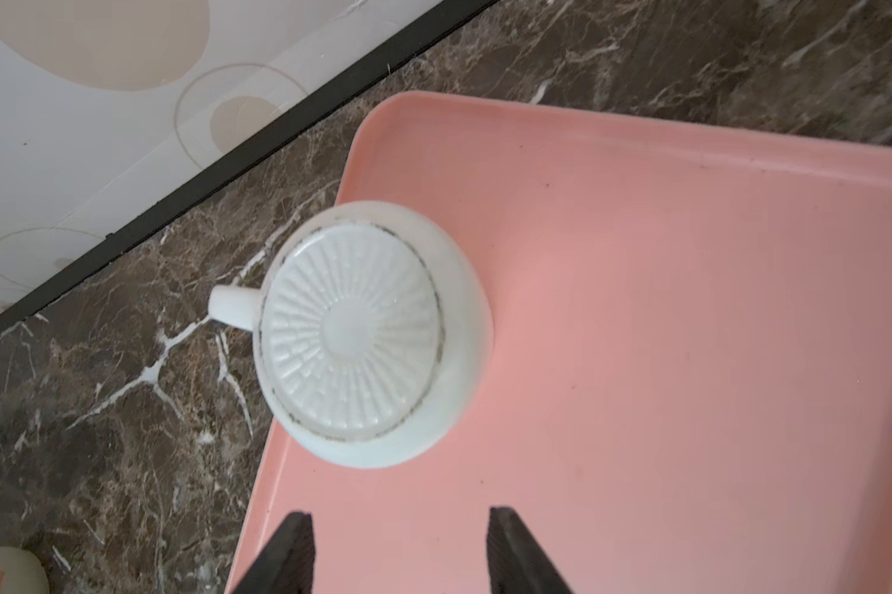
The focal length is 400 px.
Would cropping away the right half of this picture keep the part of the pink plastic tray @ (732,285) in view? no
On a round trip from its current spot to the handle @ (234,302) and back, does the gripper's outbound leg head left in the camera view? yes
